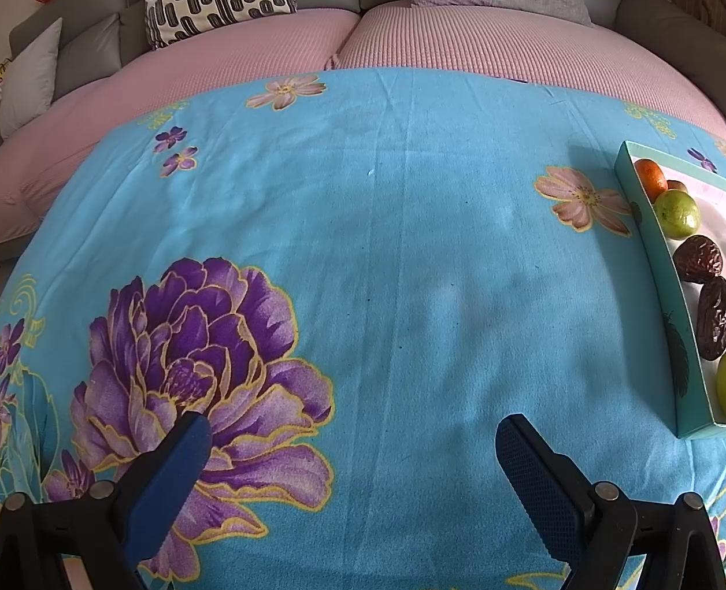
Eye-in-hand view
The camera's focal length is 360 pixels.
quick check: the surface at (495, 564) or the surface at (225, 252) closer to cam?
the surface at (495, 564)

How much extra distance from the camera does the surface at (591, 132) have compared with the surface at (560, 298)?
3.5 inches

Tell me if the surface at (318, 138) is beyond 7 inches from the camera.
yes

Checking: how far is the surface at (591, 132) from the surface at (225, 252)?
13.6 inches

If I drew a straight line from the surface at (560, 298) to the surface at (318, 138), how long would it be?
8.9 inches

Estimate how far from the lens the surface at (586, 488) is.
2.4 inches

